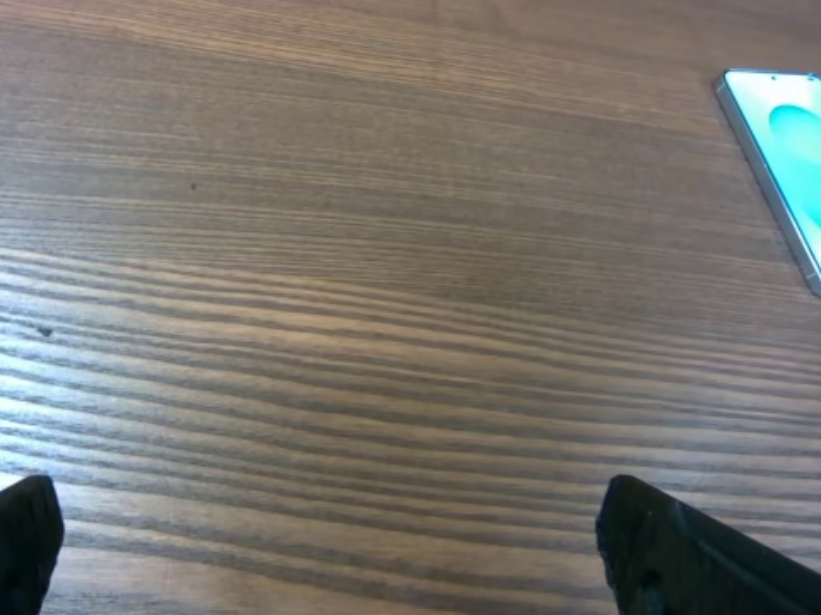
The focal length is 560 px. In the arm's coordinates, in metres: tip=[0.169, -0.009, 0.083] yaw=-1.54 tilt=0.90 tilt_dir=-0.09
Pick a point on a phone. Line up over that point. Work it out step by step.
Phone: at (803, 146)
Going straight down, the gripper lands at: (285, 535)
Offset right in the picture ≈ 0.272 m
Offset up in the picture ≈ 0.200 m
Picture right, in the arm's axes = (cos(yaw), sin(yaw)) = (cos(-1.54), sin(-1.54)) = (0.031, -1.000)
Picture up, in the arm's axes = (-sin(yaw), cos(yaw)) = (1.000, 0.031)
Move = offset right * picture right + offset up * picture up = 0.272 * (0.031, -1.000) + 0.200 * (1.000, 0.031) = (0.208, -0.266) m
New position = tip + move = (0.169, -0.009) + (0.208, -0.266) = (0.377, -0.275) m
Length of the move = sqrt(0.208^2 + (-0.266)^2) = 0.338 m
Already lined up (within 0.02 m)? 0.338 >= 0.02, so no
